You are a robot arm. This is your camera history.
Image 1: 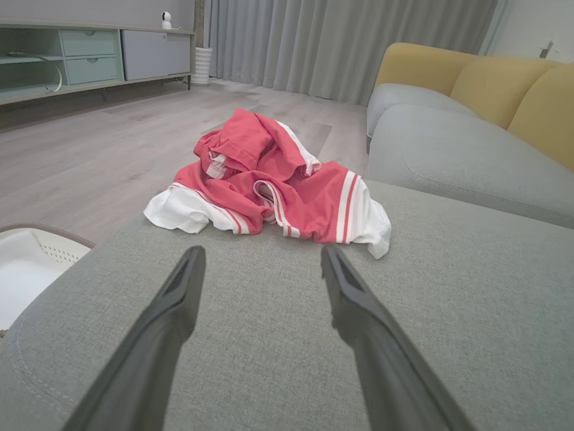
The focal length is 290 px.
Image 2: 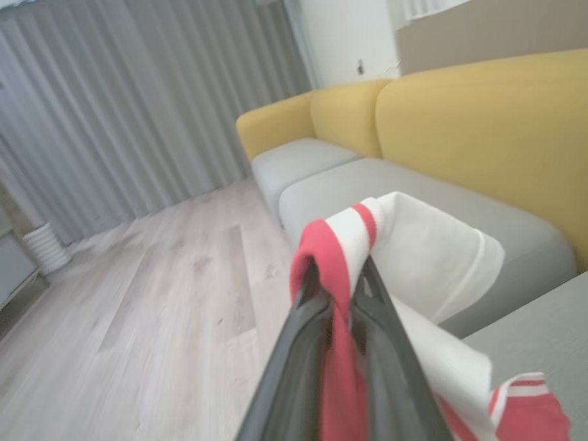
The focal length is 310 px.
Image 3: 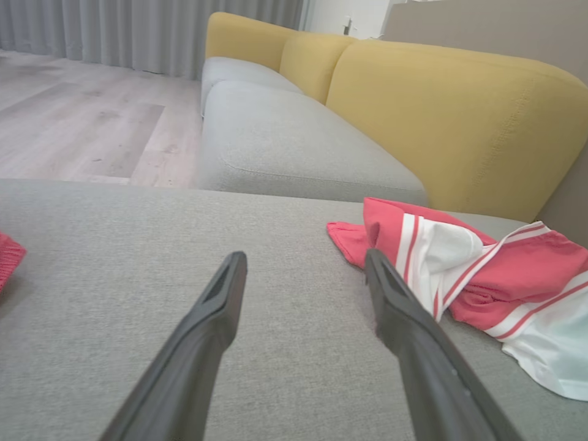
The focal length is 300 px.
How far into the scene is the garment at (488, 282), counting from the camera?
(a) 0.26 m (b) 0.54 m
a

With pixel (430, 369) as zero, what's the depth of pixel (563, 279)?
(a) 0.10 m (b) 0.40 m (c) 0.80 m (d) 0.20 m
d

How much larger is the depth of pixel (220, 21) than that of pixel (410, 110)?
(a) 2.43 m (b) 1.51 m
b

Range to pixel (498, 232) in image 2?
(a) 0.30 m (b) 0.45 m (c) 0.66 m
c

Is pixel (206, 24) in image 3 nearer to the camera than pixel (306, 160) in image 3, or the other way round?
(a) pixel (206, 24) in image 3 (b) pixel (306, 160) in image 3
b

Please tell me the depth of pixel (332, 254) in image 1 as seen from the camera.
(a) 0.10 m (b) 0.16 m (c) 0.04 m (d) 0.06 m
a

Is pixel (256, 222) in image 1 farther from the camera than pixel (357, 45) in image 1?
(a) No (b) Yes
a

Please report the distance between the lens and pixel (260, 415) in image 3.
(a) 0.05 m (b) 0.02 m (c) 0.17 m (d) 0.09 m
c

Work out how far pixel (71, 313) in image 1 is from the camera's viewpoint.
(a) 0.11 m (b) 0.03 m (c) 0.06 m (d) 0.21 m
d

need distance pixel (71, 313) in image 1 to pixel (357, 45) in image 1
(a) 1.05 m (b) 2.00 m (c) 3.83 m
c

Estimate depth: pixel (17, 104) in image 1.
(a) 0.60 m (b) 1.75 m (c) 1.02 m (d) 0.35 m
b

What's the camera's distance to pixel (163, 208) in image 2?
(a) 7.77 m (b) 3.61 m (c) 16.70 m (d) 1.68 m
b

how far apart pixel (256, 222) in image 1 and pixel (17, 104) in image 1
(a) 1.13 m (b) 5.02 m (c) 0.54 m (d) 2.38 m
d

